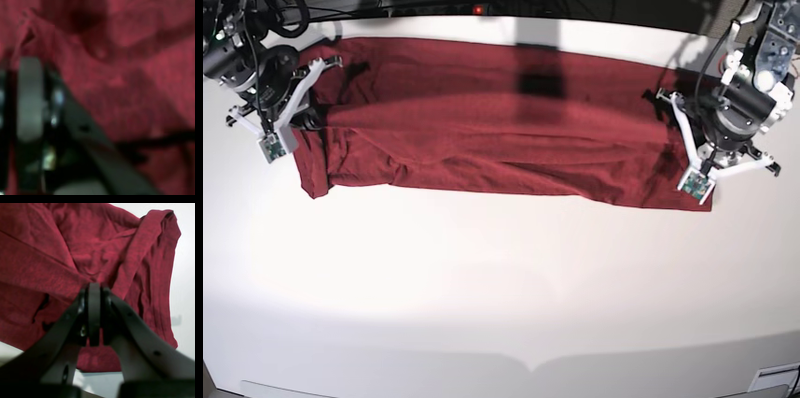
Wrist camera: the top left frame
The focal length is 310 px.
Which one is less deep in the scene, the point at (x=12, y=14) or the point at (x=78, y=125)?
Answer:
the point at (x=78, y=125)
Camera distance of the point at (x=137, y=42) in cm? Roughly is fine.
Answer:
approximately 19 cm
Estimate the distance that separates the point at (x=110, y=89) and the T-shirt seen at (x=194, y=39). (Unit: cm) Roughly is fine.
Answer:
approximately 5 cm
The point at (x=78, y=125) to the point at (x=17, y=12), how far in cm? Roughly is fine.
Answer:
approximately 13 cm
Judging from the image, how far is the point at (x=95, y=79) from the point at (x=12, y=14) in cm? Roughly is fine.
Answer:
approximately 7 cm
